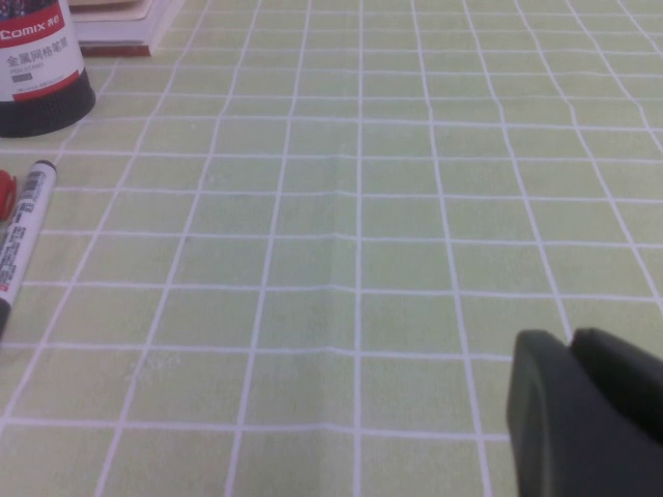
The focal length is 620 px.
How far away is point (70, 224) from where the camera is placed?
351 mm

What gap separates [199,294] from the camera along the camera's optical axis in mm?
308

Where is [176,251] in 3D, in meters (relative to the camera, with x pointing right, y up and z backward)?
(-0.078, 0.002, -0.332)

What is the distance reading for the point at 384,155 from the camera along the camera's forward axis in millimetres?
395

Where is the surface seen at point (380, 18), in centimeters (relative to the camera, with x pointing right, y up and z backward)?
(5.1, 21.0, -55.6)

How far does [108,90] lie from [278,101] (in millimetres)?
128

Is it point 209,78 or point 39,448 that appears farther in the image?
point 209,78

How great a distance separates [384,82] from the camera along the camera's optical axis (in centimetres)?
46.7

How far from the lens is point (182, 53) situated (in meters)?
0.510

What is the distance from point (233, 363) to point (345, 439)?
61 millimetres

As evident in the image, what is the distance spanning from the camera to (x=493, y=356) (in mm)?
275

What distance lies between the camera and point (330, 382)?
0.267 meters

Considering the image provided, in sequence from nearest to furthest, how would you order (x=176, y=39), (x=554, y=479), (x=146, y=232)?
1. (x=554, y=479)
2. (x=146, y=232)
3. (x=176, y=39)

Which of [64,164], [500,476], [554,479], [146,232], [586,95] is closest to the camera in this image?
[554,479]

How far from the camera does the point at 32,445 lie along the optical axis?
24.8cm

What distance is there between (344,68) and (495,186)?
0.178 meters

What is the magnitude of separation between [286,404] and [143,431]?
0.058 m

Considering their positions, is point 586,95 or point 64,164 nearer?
point 64,164

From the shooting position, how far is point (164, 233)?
34.3cm

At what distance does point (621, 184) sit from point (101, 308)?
29.4 cm

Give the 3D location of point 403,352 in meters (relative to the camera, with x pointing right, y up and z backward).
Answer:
(0.036, -0.043, -0.278)

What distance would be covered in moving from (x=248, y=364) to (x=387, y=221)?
0.120 meters

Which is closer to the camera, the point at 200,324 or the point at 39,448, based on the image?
the point at 39,448
